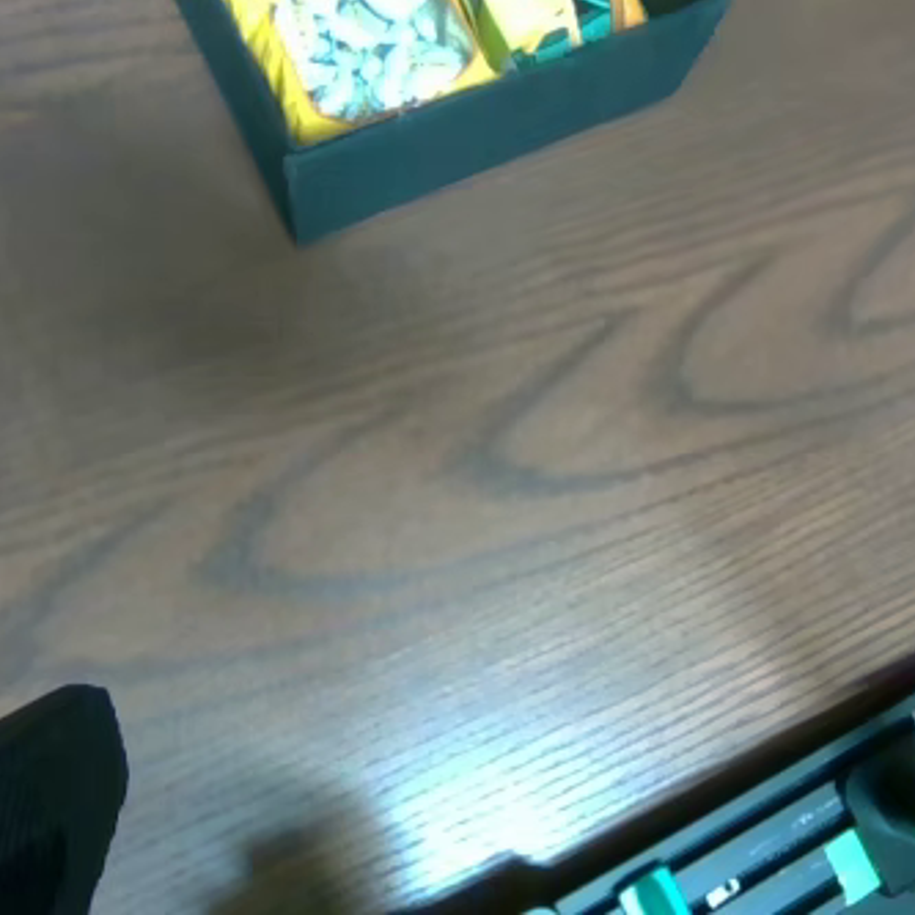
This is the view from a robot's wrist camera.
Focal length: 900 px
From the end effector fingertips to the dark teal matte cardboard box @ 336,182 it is 0.302 m.
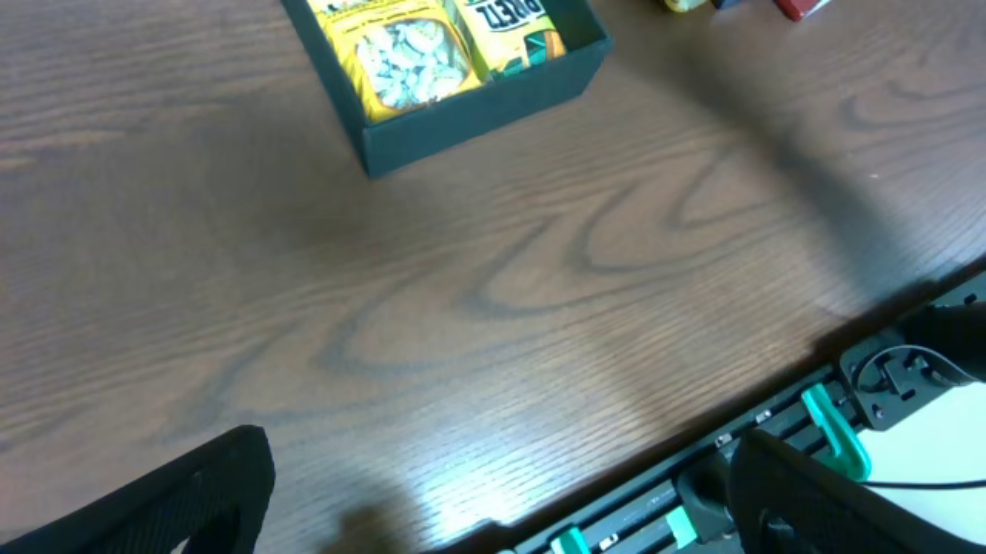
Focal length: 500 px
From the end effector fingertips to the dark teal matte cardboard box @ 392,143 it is 0.302 m.
